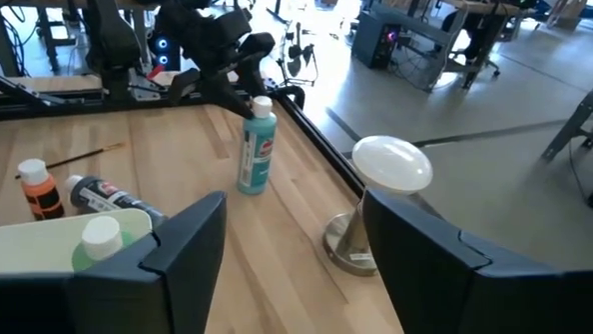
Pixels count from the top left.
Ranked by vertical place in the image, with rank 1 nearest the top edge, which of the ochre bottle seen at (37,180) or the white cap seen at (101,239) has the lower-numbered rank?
The ochre bottle
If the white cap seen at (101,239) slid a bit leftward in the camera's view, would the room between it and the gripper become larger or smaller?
Larger
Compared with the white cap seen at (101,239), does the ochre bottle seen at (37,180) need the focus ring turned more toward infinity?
Yes
